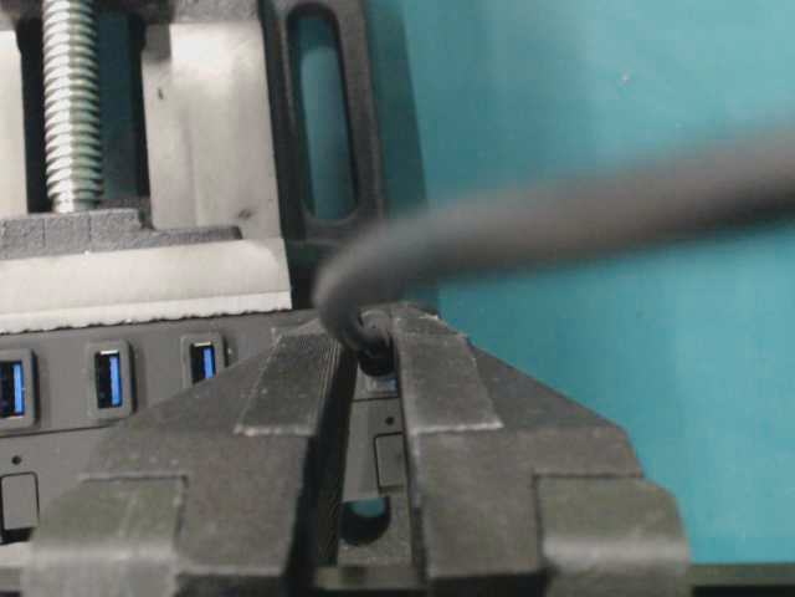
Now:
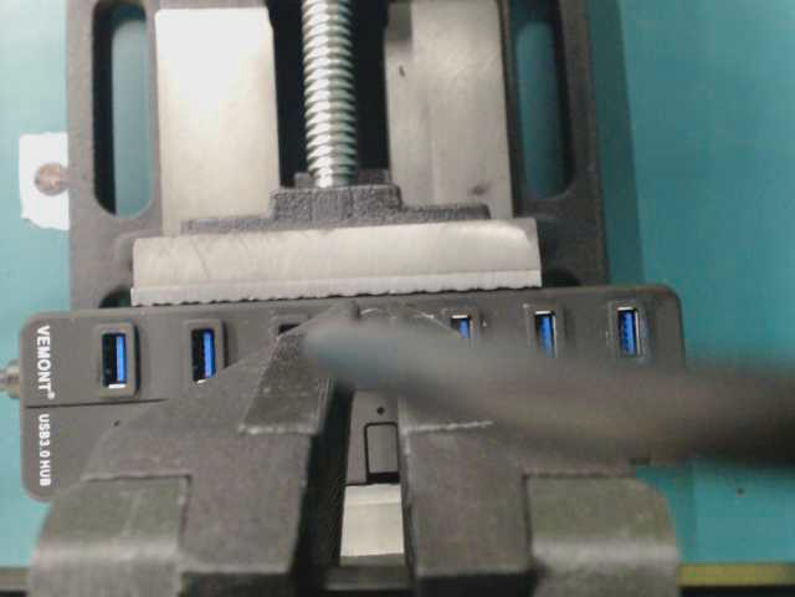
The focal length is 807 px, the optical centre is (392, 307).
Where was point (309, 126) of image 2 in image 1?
[49, 149]
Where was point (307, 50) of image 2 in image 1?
[47, 70]
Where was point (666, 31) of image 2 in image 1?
[453, 55]
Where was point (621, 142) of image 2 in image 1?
[412, 166]
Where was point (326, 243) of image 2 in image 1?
[55, 271]
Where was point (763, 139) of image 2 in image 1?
[554, 160]
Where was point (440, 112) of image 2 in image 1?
[202, 135]
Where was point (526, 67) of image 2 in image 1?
[311, 93]
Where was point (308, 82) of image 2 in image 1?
[48, 104]
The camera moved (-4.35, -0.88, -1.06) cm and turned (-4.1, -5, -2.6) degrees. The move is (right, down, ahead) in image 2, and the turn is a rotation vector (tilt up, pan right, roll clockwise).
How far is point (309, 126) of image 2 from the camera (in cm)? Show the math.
Same point in image 1: (49, 149)
Lens distortion: small
With the camera's turn undone = (49, 149) rotated by (4.1, 5, 2.6) degrees = (133, 80)
Shift in x = 133 - 309 = -176 px
Pixels from centre = 133 - 392 = -259 px
Depth = (focal length × move right - pixels from centre × move ahead) / shift = (807 × (-4.35) - (-259) × (-1.06)) / (-176) = (-3510.45 - 274.54) / (-176) = -3784.99 / (-176) = 21.5 cm
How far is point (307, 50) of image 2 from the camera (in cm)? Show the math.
Same point in image 1: (47, 70)
Lens distortion: small
With the camera's turn undone = (47, 70) rotated by (4.1, 5, 2.6) degrees = (132, 1)
Shift in x = 132 - 307 = -175 px
Pixels from centre = 132 - 392 = -260 px
Depth = (focal length × move right - pixels from centre × move ahead) / shift = (807 × (-4.35) - (-260) × (-1.06)) / (-175) = (-3510.45 - 275.6) / (-175) = -3786.05 / (-175) = 21.6 cm
